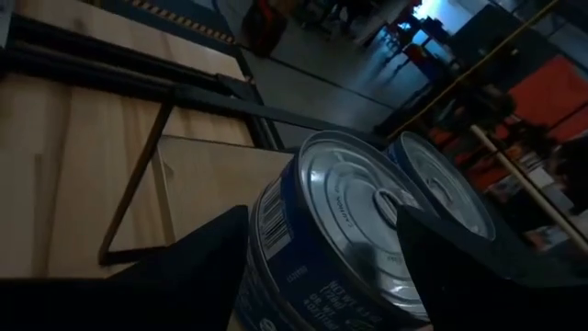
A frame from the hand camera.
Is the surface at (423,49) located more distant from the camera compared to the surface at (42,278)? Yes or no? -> Yes.
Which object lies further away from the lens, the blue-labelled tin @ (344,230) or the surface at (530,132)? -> The surface at (530,132).
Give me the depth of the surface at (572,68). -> 2.14 metres.
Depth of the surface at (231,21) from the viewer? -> 2.70 metres.
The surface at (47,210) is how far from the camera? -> 0.24 metres.
